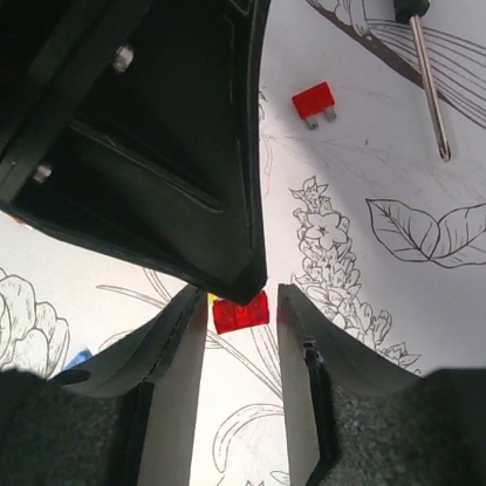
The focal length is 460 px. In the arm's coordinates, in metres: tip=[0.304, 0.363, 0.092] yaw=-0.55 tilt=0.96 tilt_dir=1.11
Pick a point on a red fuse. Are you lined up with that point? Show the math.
Red fuse: pixel (230, 315)
Spot straight below the gripper: (230, 294)
Gap right in the image ≈ -0.001 m
Gap up in the image ≈ -0.006 m
Image right, in the arm's axes = (cos(yaw), sin(yaw)) = (cos(-0.55), sin(-0.55)) = (0.853, -0.523)
Image up, in the arm's axes = (-sin(yaw), cos(yaw)) = (0.523, 0.853)
Move = gap right × image right + gap up × image up = -0.001 × (0.853, -0.523) + (-0.006) × (0.523, 0.853) = (-0.004, -0.005) m
Target = tip + move = (0.304, 0.363) + (-0.004, -0.005) = (0.300, 0.358) m
Distance to move = √((-0.004)² + (-0.005)²) = 0.006 m
Lined up (within 0.02 m)? 0.006 < 0.02, so yes
